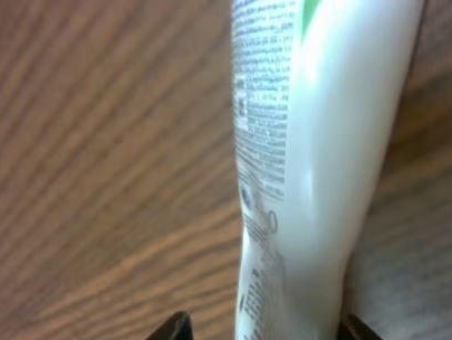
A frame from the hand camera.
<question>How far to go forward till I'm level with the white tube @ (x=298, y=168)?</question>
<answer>Around 28mm</answer>
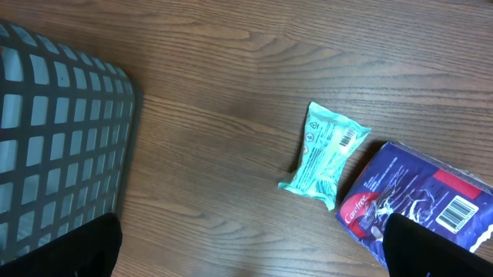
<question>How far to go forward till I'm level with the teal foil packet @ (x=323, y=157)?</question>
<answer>Around 213mm</answer>
